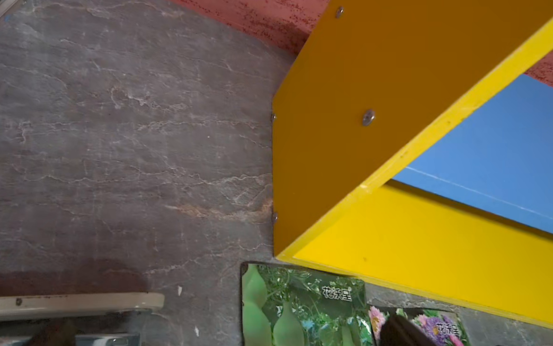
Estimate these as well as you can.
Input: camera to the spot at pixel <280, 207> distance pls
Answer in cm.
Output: It's 30.6 cm away.
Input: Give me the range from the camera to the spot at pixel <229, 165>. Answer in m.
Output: Looks like 0.322 m.
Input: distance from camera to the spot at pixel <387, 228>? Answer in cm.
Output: Estimated at 36.4 cm.
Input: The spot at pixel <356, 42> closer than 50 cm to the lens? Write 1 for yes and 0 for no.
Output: 1
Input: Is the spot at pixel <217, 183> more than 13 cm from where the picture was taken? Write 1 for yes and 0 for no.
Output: 1
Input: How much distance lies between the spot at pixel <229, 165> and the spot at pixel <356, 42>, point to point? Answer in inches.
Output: Roughly 6.1 in.
